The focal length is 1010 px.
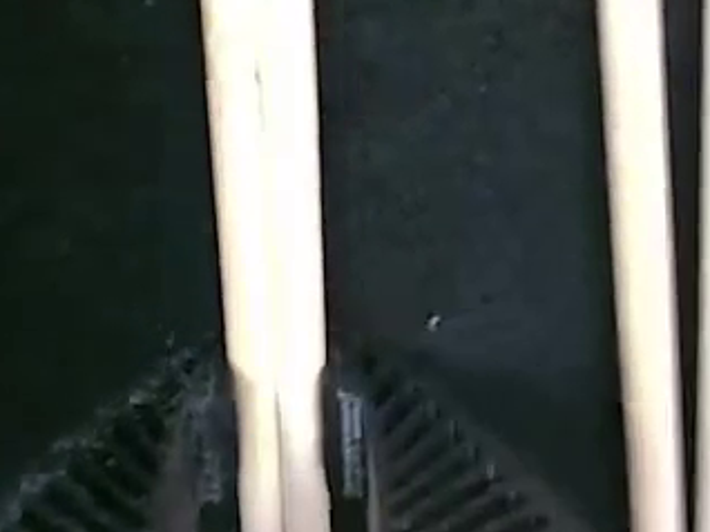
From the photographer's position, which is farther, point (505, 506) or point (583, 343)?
point (583, 343)

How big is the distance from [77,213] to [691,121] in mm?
75

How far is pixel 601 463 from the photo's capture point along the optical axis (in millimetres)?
140

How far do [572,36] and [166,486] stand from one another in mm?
67

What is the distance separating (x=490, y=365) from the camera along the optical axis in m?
0.134

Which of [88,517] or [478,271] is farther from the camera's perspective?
[478,271]

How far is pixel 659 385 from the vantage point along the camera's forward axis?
132mm

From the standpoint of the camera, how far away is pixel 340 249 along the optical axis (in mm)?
127

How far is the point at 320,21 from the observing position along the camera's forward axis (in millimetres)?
116

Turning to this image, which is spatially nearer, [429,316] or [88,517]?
[88,517]

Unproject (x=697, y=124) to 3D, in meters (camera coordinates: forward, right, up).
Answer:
(0.121, 0.041, 0.017)

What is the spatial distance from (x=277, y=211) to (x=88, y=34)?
3.0 cm

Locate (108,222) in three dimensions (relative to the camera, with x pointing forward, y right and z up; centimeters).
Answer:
(12.5, -3.1, 0.5)

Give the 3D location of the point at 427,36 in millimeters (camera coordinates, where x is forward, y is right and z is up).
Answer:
(117, 8, 26)

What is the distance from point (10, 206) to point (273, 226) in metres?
0.033

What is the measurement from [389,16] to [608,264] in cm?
4.2

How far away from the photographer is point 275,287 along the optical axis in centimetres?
12.8

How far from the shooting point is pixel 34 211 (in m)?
0.125

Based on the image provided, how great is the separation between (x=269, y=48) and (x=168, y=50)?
1.2 cm

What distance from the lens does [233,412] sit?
0.127 m

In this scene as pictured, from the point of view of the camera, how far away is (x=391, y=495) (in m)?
0.105
